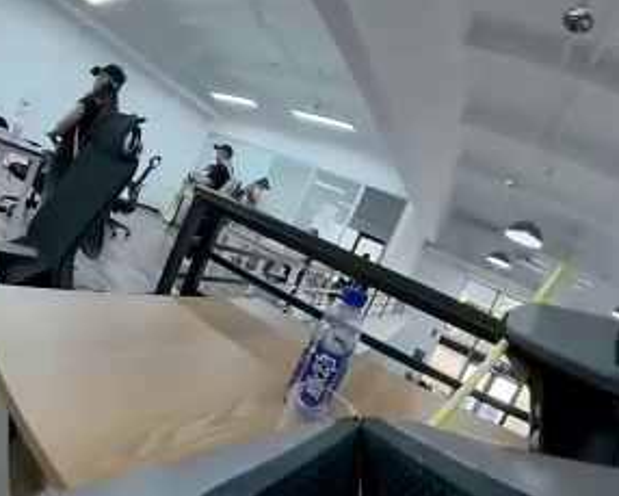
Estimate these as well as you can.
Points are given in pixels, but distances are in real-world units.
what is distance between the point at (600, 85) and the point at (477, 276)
That's roughly 3.98 m.
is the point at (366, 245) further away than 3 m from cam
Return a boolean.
True
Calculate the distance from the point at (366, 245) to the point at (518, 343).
Close to 5.31 m.
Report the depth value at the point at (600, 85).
Looks like 2.44 m.
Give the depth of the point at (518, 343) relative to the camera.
Its depth is about 0.15 m.
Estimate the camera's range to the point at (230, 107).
6.04 m.
